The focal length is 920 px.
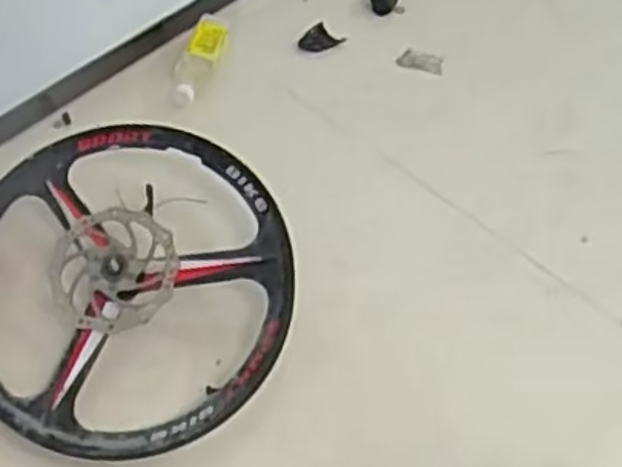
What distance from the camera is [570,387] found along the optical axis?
3.752 ft

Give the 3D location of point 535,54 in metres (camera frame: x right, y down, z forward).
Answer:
(0.343, -0.282, 1.474)

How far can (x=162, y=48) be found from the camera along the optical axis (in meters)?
1.430

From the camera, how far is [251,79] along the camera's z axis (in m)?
1.394

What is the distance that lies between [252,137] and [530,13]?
52.2 centimetres

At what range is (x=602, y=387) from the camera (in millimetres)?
1151

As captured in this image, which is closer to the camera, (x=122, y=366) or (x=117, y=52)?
(x=122, y=366)

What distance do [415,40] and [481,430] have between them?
67.0cm

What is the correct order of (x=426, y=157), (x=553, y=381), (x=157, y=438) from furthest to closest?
1. (x=426, y=157)
2. (x=553, y=381)
3. (x=157, y=438)

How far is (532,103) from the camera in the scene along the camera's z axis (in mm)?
1406

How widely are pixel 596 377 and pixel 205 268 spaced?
48.3 centimetres

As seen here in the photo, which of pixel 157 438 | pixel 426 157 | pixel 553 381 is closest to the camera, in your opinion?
pixel 157 438

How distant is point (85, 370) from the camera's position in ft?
3.416

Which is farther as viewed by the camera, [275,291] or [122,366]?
[122,366]

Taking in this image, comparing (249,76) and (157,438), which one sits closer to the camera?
(157,438)

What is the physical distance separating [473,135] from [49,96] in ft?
2.082

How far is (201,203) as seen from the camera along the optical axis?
4.032 feet

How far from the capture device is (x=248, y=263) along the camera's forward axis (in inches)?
42.77

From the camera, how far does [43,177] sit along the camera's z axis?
1.134m

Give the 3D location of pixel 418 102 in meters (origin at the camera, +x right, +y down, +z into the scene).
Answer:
(0.159, -0.203, 1.429)

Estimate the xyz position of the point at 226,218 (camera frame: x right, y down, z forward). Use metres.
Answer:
(-0.116, -0.021, 1.222)

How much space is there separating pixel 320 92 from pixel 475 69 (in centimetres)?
24.4

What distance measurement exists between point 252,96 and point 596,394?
2.048 feet
